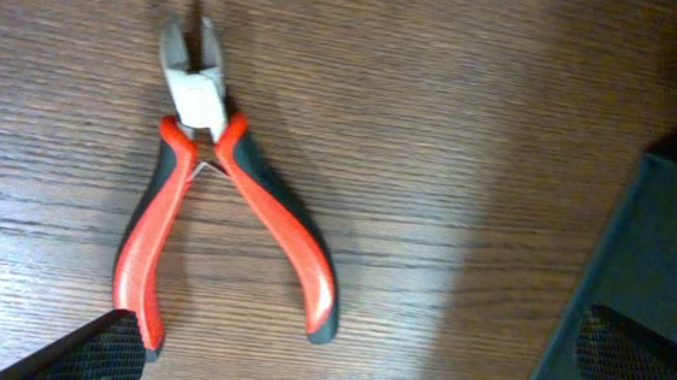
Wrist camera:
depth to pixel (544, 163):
0.15 m
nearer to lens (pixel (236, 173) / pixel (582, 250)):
Pixel (236, 173)
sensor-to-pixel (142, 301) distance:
0.14 m
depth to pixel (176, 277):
0.16 m
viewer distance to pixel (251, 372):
0.17 m
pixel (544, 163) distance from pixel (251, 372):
0.13 m
